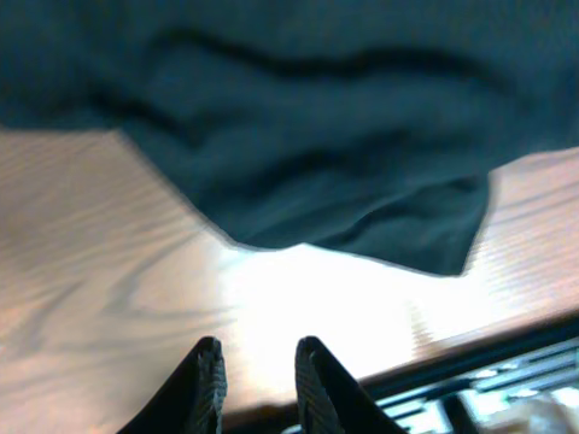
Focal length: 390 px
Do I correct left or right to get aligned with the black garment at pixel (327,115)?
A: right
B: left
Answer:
A
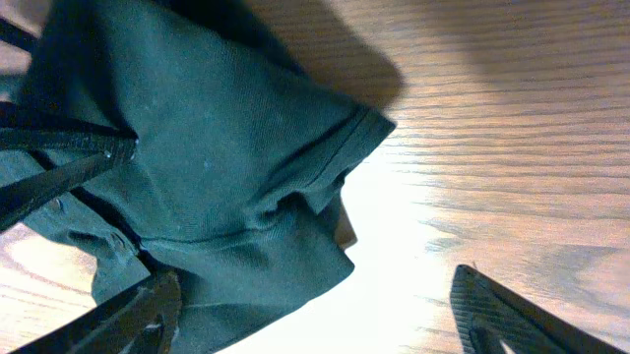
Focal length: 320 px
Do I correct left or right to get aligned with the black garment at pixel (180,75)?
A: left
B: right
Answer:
A
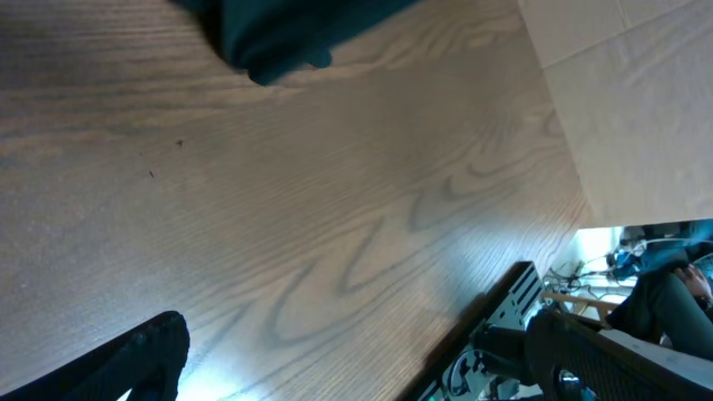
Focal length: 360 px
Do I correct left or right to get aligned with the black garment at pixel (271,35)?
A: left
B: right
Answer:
A
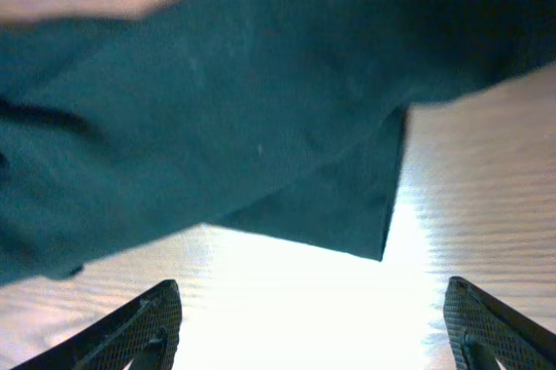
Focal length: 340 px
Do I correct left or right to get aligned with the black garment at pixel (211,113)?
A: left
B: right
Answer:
A
